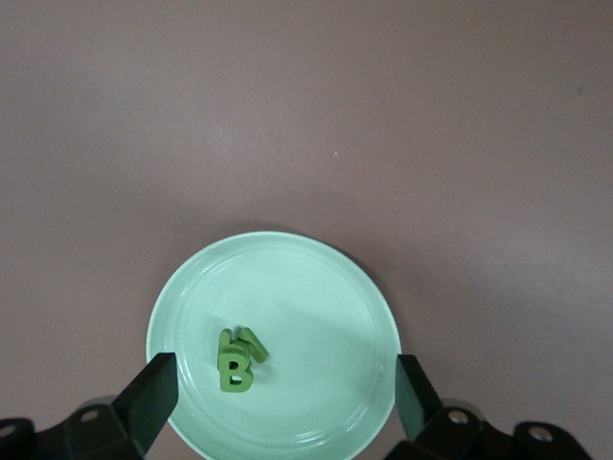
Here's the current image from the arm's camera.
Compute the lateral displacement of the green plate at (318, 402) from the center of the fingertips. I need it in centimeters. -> right by 1.7 centimeters
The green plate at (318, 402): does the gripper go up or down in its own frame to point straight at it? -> down
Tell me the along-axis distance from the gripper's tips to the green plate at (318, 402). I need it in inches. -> roughly 5.4 inches
